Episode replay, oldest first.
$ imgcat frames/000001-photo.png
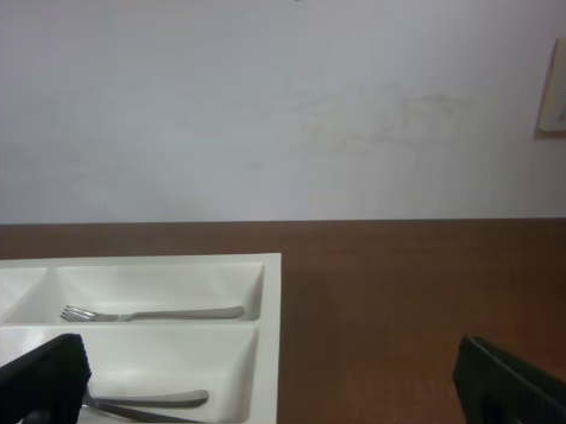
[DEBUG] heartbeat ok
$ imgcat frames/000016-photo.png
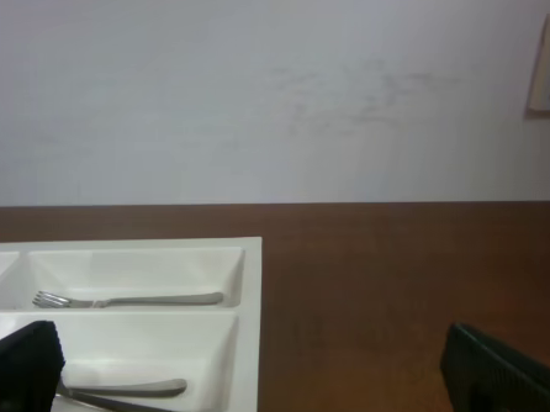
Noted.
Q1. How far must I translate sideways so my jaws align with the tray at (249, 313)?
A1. Right: 1 mm.

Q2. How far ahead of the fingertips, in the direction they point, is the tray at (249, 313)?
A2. 183 mm.

